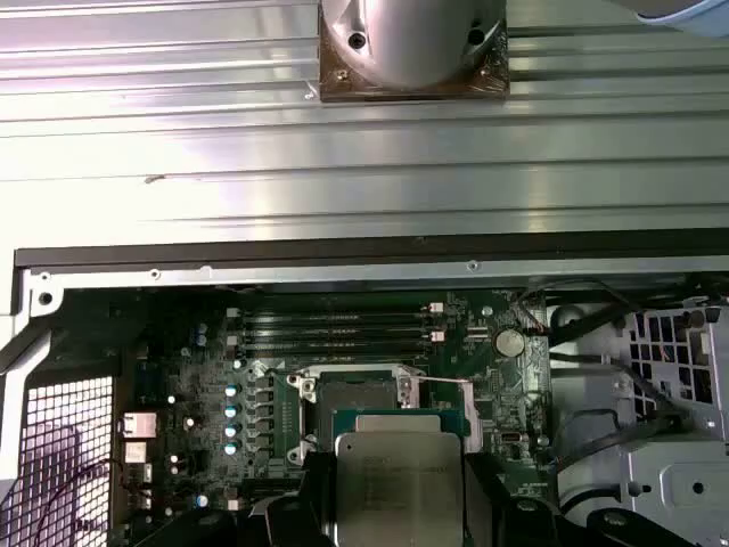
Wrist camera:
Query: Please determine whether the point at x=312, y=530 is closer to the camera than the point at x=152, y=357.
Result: Yes.
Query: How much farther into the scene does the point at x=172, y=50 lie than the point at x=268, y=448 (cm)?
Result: 7 cm.
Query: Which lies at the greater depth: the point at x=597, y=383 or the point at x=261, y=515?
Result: The point at x=597, y=383.
